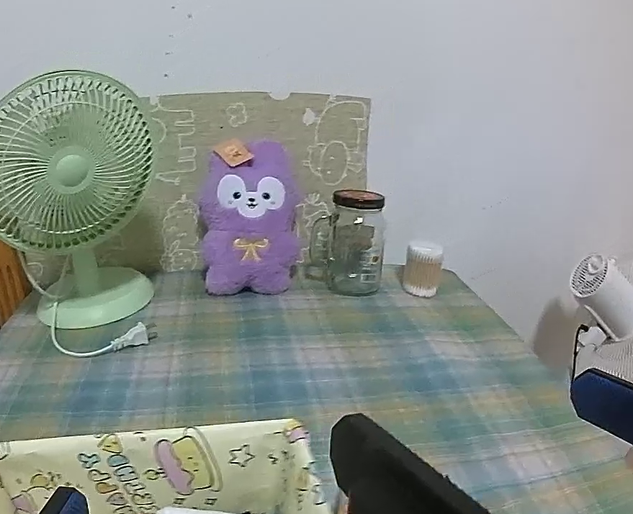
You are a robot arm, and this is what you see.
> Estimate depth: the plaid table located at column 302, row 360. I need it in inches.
Around 18.4 inches.
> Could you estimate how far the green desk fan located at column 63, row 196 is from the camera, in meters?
Depth: 0.414 meters.
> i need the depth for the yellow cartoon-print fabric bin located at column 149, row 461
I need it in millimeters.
Approximately 209 millimeters.
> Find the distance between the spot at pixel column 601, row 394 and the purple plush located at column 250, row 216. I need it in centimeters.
51.0 centimeters
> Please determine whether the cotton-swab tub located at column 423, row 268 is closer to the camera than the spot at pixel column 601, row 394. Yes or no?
no
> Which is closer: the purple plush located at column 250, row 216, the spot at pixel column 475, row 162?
That would be the purple plush located at column 250, row 216.
